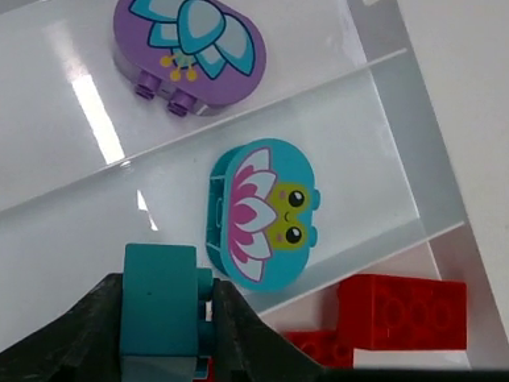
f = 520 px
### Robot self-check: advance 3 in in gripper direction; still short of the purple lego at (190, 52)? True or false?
True.

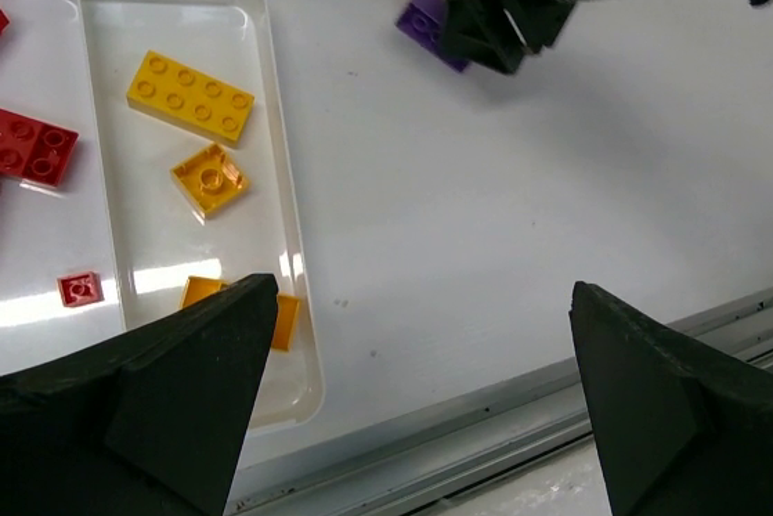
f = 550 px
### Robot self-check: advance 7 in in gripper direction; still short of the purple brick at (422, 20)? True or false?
True.

